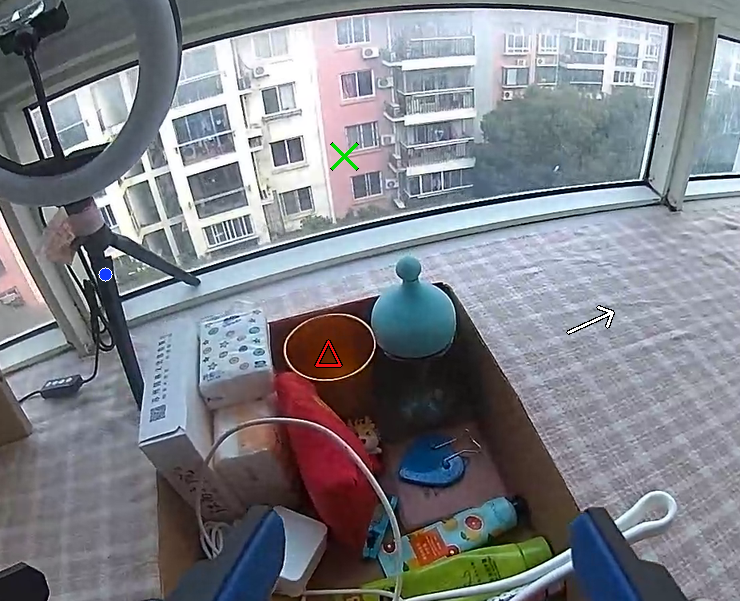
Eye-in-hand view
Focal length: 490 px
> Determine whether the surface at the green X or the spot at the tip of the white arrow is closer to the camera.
The spot at the tip of the white arrow
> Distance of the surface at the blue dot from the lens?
17.2 inches
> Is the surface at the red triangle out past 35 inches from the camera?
No
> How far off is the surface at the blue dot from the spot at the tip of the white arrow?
21.2 inches
